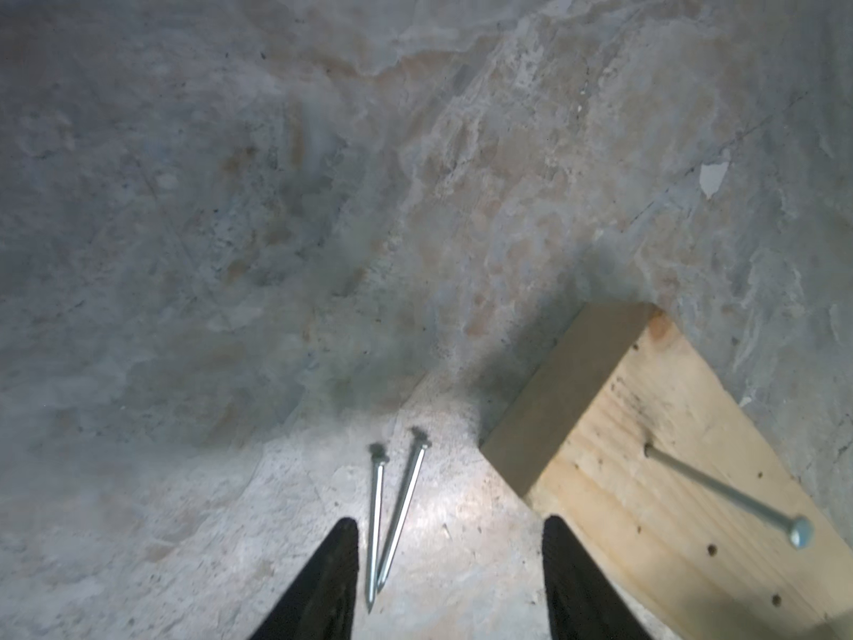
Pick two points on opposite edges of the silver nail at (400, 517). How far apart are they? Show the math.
True span ≈ 6.0 cm
Edges: (380, 590), (423, 437)
Span in the image = sqrt((423 - 380)^2 + (590 - 437)^2) = 159 px
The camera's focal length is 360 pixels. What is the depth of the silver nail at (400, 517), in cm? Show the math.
Distance = focal length * true span / span in the image = 360 * 6.0 / 159 = 13.6 cm
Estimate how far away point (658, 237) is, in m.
0.169
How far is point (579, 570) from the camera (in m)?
0.073
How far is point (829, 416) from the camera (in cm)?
21.5
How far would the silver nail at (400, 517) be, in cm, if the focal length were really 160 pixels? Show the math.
Distance = focal length * true span / span in the image = 160 * 6.0 / 159 = 6.0 cm
